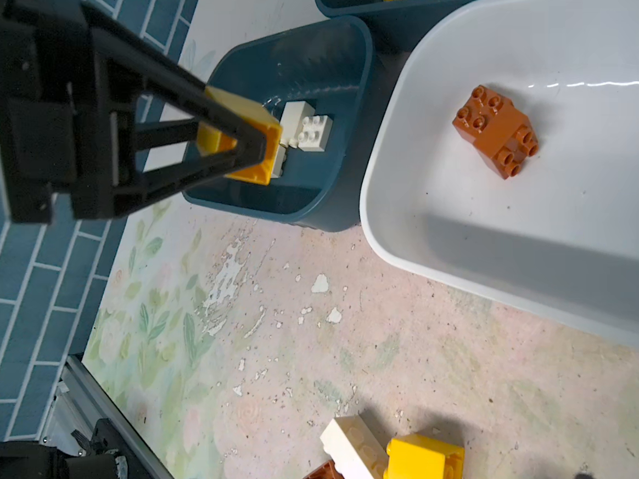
Camera distance of the spot at pixel <166, 77>?

About 160 mm.

How far into the scene is the spot at pixel <455, 279>, counting from the camera?

About 191 mm.

What's the distance to the spot at pixel <137, 424> from the camera position?

About 512 mm.

Tell me the distance from the viewpoint to the spot at pixel <598, 434>.

About 175 mm.

Compare the depth of the spot at pixel <175, 189> and the spot at pixel <74, 478>; which is closer to the camera?

The spot at pixel <175, 189>.

distance camera the spot at pixel <105, 229>

About 744 mm.

